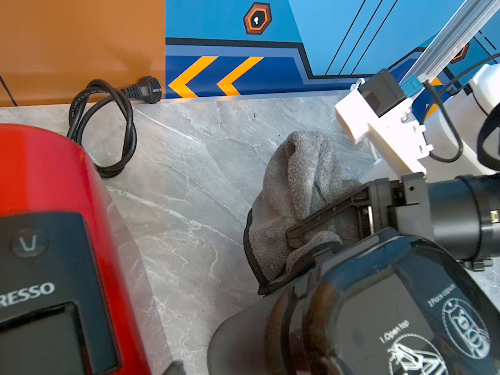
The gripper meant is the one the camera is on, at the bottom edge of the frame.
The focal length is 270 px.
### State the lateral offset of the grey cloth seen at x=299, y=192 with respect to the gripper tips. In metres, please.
Right by 0.033 metres.

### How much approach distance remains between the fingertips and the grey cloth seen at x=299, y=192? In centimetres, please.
About 14.5 centimetres.

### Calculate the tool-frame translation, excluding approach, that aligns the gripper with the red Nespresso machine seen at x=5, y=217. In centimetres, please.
Left by 10.7 centimetres; up by 3.7 centimetres.

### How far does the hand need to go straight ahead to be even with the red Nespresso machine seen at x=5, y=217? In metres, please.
About 0.041 metres.

